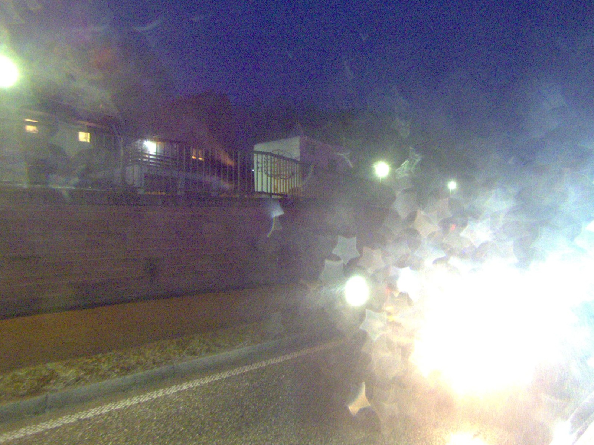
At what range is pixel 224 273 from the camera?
732cm

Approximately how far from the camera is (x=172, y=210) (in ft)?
22.1

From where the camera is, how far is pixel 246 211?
25.2 feet

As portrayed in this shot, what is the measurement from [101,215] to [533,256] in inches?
236

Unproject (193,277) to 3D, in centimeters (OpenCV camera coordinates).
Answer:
(-194, 99, 693)

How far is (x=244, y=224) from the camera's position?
7.62m

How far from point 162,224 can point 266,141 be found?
8.62 meters

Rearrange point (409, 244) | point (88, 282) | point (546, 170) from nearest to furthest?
point (409, 244) < point (88, 282) < point (546, 170)

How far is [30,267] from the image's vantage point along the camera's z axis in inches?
212

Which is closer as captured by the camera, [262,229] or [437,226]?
[437,226]

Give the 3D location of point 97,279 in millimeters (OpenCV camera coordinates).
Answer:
(-3191, 879, 5951)

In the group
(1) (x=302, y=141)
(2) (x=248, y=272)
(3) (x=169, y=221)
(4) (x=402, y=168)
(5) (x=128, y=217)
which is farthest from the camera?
(4) (x=402, y=168)

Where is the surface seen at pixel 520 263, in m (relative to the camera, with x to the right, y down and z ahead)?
(2.14, 0.37, 3.52)

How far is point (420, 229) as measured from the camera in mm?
4963

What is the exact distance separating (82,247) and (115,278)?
67 cm

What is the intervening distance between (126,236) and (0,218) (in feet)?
5.46

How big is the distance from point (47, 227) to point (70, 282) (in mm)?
871

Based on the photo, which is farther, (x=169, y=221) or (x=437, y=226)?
(x=169, y=221)

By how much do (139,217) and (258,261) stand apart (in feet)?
8.42

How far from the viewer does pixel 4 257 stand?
205 inches

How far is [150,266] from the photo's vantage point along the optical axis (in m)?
6.42

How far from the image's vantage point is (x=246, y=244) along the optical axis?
25.1ft

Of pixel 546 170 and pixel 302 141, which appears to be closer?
pixel 302 141
